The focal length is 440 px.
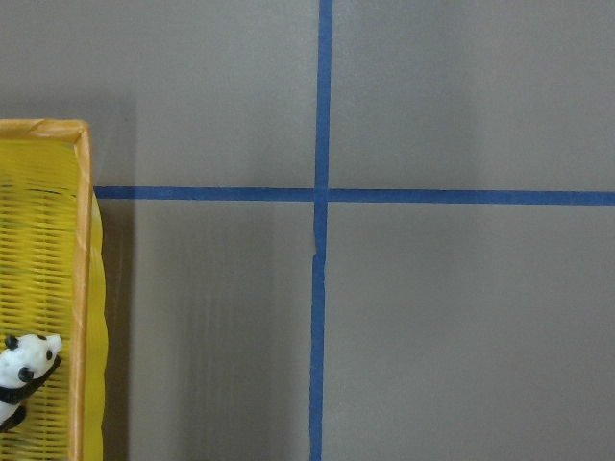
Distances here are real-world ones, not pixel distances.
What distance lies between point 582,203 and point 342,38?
0.215 meters

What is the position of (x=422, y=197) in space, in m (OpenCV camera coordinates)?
(0.085, -0.024, 0.332)

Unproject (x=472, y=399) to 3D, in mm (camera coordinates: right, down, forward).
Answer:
(120, 125, 326)

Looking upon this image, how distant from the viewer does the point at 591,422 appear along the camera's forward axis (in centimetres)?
32.0

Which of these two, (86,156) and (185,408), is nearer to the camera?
(86,156)

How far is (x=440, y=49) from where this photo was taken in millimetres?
332

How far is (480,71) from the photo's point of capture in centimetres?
33.0

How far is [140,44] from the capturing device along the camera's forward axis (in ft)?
1.144

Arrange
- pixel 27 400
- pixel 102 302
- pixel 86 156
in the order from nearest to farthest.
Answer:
1. pixel 86 156
2. pixel 102 302
3. pixel 27 400

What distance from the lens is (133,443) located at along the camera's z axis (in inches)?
13.44

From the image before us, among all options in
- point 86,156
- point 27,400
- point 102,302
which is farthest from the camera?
point 27,400

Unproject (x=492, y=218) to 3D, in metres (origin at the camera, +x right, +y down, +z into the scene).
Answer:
(0.135, -0.008, 0.328)

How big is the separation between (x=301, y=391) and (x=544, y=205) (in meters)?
0.227

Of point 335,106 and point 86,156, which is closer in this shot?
point 86,156

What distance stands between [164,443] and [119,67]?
0.965ft

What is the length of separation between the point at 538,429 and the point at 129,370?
309 mm

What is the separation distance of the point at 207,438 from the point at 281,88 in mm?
273

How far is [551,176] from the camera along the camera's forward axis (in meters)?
0.325

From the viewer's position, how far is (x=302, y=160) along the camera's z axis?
0.338 m

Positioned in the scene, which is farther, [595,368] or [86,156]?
[595,368]

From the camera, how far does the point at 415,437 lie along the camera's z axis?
1.079 ft

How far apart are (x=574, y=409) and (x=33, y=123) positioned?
41.7 cm

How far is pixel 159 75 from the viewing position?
34.7cm
